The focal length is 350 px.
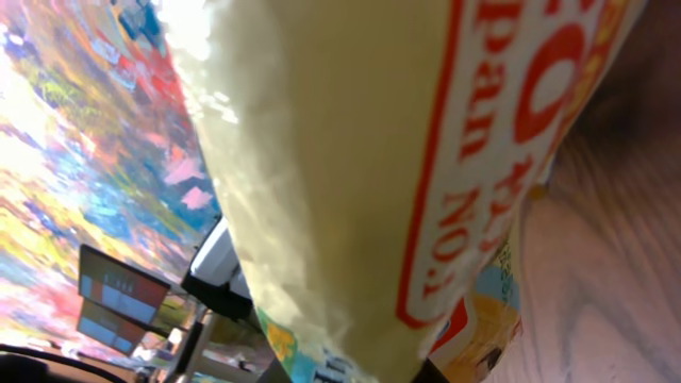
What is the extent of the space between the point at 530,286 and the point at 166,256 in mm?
1596

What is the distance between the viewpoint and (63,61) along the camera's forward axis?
0.973 metres

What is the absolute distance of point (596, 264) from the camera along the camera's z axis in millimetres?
250

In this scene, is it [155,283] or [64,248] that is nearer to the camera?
[155,283]

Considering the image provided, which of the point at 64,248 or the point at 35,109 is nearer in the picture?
the point at 35,109

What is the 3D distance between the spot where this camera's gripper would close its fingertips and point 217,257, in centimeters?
41.3

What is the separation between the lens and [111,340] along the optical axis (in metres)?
1.778

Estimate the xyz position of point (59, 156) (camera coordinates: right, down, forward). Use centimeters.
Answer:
(-100.4, -11.9, 123.3)

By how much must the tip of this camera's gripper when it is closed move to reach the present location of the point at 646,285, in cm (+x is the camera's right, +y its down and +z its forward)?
(19.7, 2.6, 12.3)

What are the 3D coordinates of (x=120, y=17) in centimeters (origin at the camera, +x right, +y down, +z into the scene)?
(-55.0, -43.8, 86.8)

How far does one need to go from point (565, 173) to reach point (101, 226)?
1705 mm

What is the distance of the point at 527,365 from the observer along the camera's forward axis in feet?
0.843

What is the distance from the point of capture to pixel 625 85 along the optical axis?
11.75 inches

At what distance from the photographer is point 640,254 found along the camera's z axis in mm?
229

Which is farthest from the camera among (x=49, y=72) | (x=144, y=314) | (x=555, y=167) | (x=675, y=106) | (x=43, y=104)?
(x=144, y=314)

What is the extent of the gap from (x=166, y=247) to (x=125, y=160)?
0.464 meters

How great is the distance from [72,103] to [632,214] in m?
1.358

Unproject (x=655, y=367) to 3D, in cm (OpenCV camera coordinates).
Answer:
(18.2, 10.2, 19.7)

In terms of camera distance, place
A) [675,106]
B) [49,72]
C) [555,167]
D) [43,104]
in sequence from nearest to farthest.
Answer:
[675,106], [555,167], [49,72], [43,104]

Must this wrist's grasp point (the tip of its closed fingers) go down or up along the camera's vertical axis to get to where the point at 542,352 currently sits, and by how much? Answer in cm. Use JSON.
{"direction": "down", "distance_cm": 8.5}

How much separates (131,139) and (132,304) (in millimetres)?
832

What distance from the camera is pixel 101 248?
159.9cm

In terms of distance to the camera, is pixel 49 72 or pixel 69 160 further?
pixel 69 160

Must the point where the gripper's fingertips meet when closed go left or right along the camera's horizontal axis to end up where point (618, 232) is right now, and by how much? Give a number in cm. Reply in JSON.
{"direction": "right", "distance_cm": 20.3}

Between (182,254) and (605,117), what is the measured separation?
1.599 meters

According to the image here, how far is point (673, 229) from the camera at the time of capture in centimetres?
22.0

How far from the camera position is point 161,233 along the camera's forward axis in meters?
1.447
